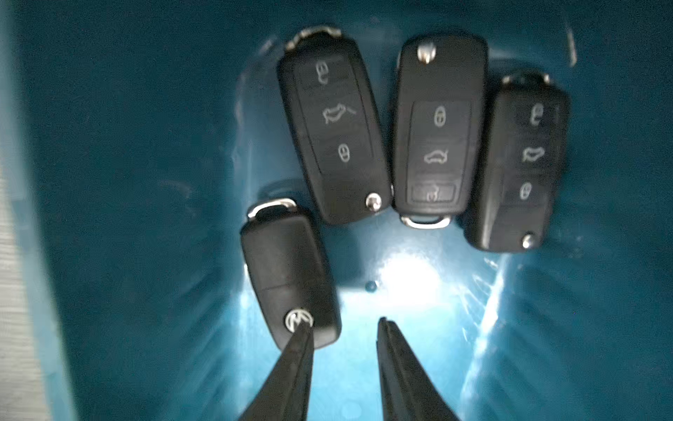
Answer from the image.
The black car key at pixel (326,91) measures thirty millimetres across.
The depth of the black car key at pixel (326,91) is eighty-two millimetres.
